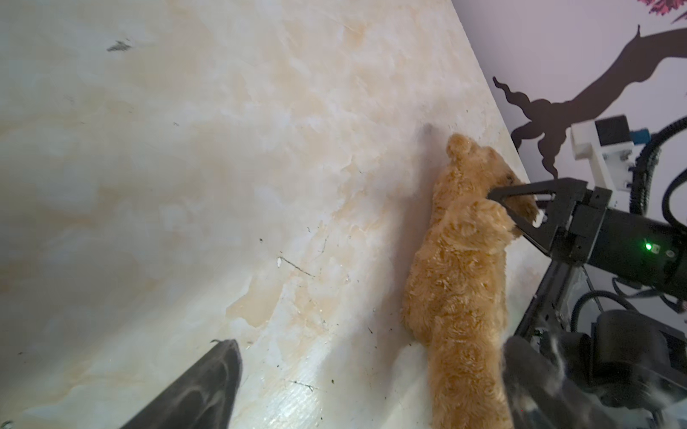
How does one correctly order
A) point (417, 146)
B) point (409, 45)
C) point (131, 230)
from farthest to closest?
point (409, 45), point (417, 146), point (131, 230)

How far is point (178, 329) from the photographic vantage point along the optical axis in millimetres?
191

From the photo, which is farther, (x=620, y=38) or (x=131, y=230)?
(x=620, y=38)

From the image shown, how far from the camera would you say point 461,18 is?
1.922ft

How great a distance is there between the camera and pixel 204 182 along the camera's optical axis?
8.53 inches

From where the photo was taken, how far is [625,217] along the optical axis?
0.238 m

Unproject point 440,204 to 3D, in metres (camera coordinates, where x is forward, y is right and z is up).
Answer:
(0.314, 0.110, 0.011)

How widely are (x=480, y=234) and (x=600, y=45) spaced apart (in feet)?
1.576

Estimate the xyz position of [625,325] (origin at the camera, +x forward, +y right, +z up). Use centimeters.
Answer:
(30.7, 32.3, -11.9)

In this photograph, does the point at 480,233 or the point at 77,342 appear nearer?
the point at 77,342

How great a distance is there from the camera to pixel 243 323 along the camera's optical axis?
0.211 metres

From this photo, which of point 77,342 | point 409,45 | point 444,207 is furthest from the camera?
point 409,45

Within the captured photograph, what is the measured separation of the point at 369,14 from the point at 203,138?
0.288 metres

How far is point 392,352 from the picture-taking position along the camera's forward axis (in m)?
0.274

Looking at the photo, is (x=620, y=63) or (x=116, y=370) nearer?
(x=116, y=370)

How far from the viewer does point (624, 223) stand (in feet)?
0.774

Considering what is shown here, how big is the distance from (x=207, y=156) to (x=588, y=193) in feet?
1.071

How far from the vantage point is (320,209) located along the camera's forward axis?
0.866 feet

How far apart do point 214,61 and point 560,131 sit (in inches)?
24.65

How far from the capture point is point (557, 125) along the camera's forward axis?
0.537 metres

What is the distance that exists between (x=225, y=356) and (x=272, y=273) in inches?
5.37

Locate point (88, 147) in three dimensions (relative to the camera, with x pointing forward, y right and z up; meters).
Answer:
(0.186, -0.153, 0.039)

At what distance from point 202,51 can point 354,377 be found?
28.1cm
